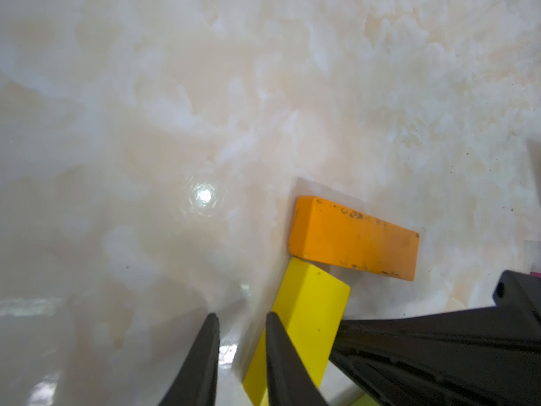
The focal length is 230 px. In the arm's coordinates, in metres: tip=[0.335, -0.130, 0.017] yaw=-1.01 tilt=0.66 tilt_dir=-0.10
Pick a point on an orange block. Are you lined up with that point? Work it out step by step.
Orange block: pixel (335, 235)
Where the gripper would land, going straight down: (235, 317)
Offset right in the image ≈ 0.047 m
Offset up in the image ≈ 0.033 m
Image right, in the arm's axes = (cos(yaw), sin(yaw)) = (cos(-1.01), sin(-1.01)) = (0.532, -0.847)
Image up, in the arm's axes = (-sin(yaw), cos(yaw)) = (0.847, 0.532)
Move = offset right · image right + offset up · image up = 0.047 · (0.532, -0.847) + 0.033 · (0.847, 0.532) = (0.053, -0.022) m
New position = tip + move = (0.335, -0.130) + (0.053, -0.022) = (0.388, -0.152) m
Length of the move = √(0.053² + (-0.022)²) = 0.057 m
Lined up (within 0.02 m)? 0.057 ≥ 0.02, so no
